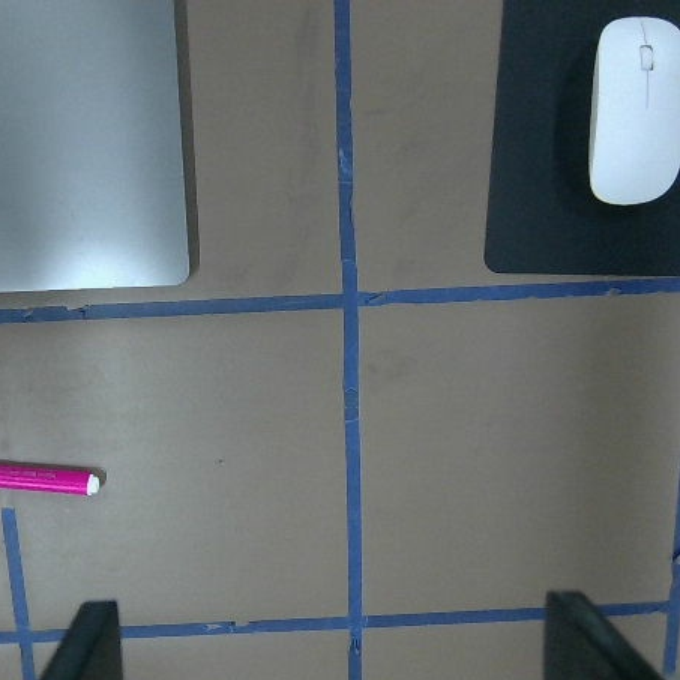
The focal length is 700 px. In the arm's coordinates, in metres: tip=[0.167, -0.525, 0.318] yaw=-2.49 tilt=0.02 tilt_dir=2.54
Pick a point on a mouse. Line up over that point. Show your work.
Mouse: pixel (641, 66)
Spot straight below the gripper: (291, 382)
Gap right in the image ≈ 0.214 m
Gap up in the image ≈ 0.195 m
Image right, in the arm's axes = (cos(yaw), sin(yaw)) = (cos(-2.49), sin(-2.49)) = (-0.795, -0.606)
Image up, in the arm's axes = (-sin(yaw), cos(yaw)) = (0.606, -0.795)
Move = gap right × image right + gap up × image up = 0.214 × (-0.795, -0.606) + 0.195 × (0.606, -0.795) = (-0.052, -0.285) m
Goal = tip + move = (0.167, -0.525) + (-0.052, -0.285) = (0.115, -0.810) m
Distance to move = √((-0.052)² + (-0.285)²) = 0.290 m
Lined up already (within 0.02 m)? 0.290 ≥ 0.02, so no
